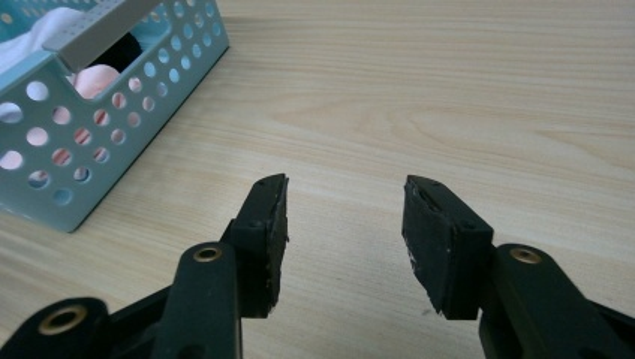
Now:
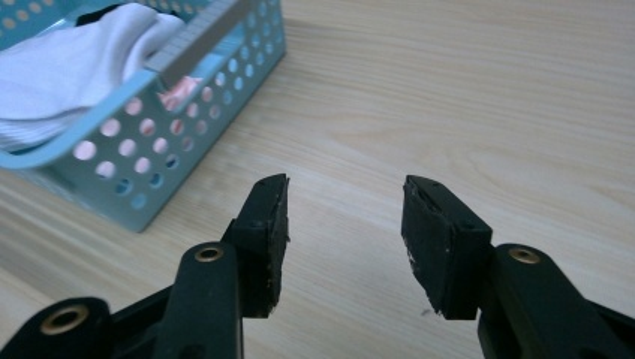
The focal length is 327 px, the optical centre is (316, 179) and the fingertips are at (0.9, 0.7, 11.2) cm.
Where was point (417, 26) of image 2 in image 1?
[358, 7]
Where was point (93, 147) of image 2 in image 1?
out of view
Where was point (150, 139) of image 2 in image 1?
[67, 129]
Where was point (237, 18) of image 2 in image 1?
[156, 1]
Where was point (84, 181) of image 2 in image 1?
out of view
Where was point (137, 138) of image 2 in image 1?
[49, 127]
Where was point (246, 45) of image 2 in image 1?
[176, 35]
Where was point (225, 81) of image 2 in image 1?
[156, 72]
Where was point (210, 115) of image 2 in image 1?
[143, 108]
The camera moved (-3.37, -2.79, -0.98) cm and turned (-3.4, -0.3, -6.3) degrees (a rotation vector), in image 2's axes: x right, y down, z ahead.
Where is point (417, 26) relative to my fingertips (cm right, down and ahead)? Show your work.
In image 1: (358, 7)
Lens distortion: small
Without the rotation = (358, 7) rotated by (3.4, 0.3, 6.3) degrees = (382, -13)
Disparity in y = -13 − 26 = -39 px
Pixels from centre = -13 − 179 = -192 px
Depth = (focal length × move down − pixels from centre × move ahead) / disparity = (327 × (-2.79) − (-192) × (-0.98)) / (-39) = (-912.33 − 188.16) / (-39) = -1100.49 / (-39) = 28.2 cm
Right of the camera = (x − centre x) × depth / focal length = (417 − 316) × 28.2 / 327 = 8.7 cm
Down from the camera = (y − centre y) × depth / focal length = (26 − 179) × 28.2 / 327 = -13.2 cm
From the fingertips = (right, down, depth) − fingertips = (8.7, -13.2, 28.2) − (0.9, 0.7, 11.2) = (7.8, -13.9, 17.0) cm
Would the fingertips close on that exact spot? no
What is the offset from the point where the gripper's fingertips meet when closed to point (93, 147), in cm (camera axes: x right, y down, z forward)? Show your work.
In image 1: out of view, so can't triangulate
Depth by eye ≈ 14.5 cm
Right of the camera = (x − centre x) × depth / focal length = (93 − 316) × 14.5 / 327 = -9.9 cm
Down from the camera = (y − centre y) × depth / focal length = (147 − 179) × 14.5 / 327 = -1.4 cm
From the fingertips = (right, down, depth) − fingertips = (-9.9, -1.4, 14.5) − (0.9, 0.7, 11.2) = (-10.8, -2.1, 3.3) cm
Would the fingertips close on that exact spot? no
